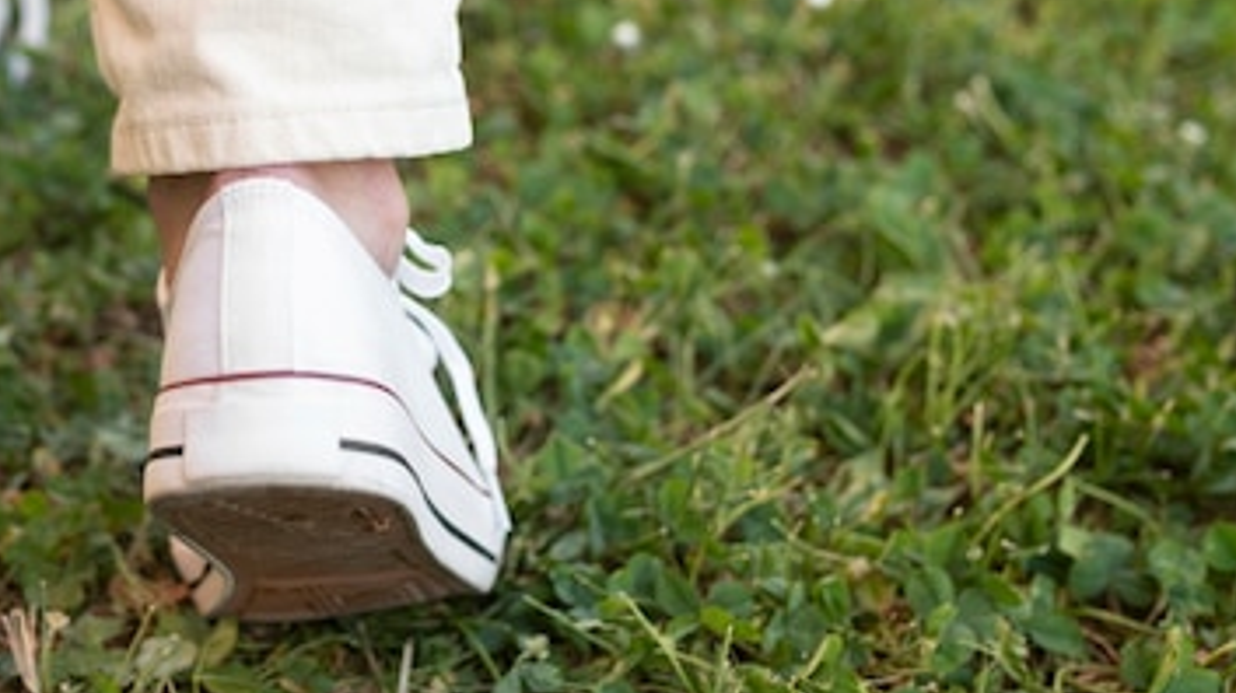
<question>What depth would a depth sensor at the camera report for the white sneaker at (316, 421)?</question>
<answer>85.4 cm</answer>
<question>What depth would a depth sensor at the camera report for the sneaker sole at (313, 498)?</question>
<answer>86.4 cm</answer>
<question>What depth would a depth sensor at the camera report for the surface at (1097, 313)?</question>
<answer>115.3 cm</answer>
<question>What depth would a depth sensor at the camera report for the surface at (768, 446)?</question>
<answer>107.6 cm</answer>
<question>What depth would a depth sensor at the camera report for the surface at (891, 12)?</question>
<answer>137.2 cm</answer>
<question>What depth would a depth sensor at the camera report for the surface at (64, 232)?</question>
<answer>122.5 cm</answer>
